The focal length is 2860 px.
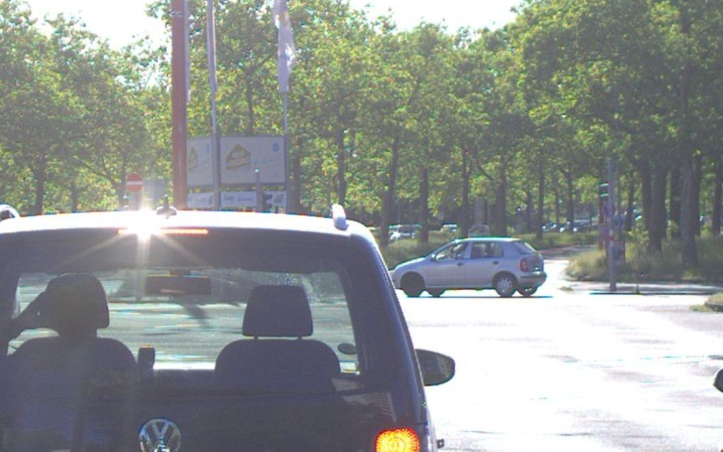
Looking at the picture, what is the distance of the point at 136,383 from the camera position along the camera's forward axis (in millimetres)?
9765

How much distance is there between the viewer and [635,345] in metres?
42.0

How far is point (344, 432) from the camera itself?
8.02 m

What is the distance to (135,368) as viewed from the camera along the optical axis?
32.1 ft

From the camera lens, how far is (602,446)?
22.2m

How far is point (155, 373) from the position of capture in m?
9.69

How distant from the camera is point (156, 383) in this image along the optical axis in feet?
31.8

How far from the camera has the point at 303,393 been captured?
8012 millimetres
